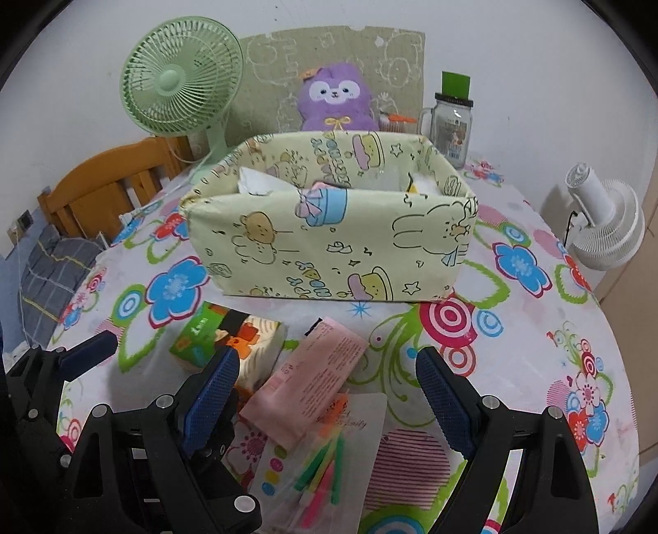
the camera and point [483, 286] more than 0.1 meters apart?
Yes.
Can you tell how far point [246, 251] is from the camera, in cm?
Around 16.7 centimeters.
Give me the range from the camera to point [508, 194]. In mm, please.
Around 340 millimeters.
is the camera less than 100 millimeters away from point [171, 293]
No.
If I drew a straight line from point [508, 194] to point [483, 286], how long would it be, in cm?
Around 26.4 centimeters.
